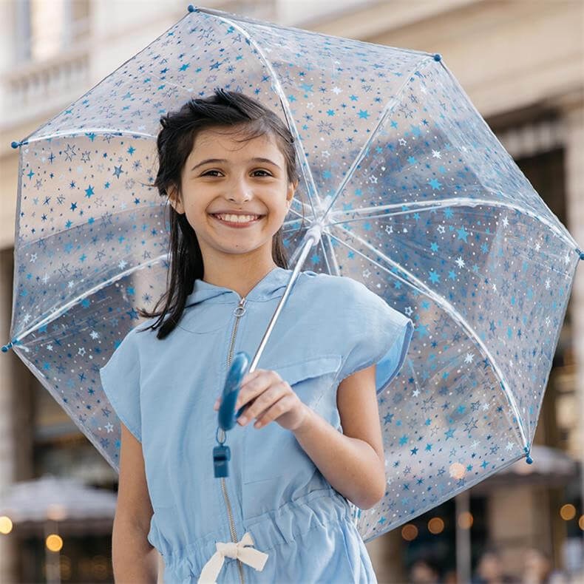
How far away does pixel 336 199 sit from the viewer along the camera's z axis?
114 inches

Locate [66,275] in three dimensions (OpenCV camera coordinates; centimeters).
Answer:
(-53, -4, 299)

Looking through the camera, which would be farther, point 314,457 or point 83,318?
point 83,318

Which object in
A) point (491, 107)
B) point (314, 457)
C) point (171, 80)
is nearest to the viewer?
point (314, 457)

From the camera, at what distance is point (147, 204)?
2.92 meters

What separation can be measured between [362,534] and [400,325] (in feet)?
2.16

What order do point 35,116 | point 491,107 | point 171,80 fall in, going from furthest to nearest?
point 35,116 → point 491,107 → point 171,80

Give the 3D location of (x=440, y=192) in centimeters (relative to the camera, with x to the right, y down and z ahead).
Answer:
(33, -22, 286)

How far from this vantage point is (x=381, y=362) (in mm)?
2328

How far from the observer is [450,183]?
9.32 ft

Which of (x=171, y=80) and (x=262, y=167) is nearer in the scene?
(x=262, y=167)

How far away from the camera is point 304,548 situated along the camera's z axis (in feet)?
6.95

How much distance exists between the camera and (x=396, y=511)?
109 inches

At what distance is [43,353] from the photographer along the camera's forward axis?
2.90 metres

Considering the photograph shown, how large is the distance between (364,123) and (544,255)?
20.5 inches

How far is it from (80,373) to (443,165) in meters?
0.94

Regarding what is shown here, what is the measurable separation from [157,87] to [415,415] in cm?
91

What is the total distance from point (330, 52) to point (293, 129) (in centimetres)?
19

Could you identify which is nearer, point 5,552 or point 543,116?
point 543,116

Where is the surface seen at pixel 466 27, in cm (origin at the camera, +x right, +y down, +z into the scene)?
(138, -209, 1011)

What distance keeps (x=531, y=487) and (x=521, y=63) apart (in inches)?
143

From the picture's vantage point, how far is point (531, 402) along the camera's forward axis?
9.71 feet

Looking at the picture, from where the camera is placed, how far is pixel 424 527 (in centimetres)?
1172
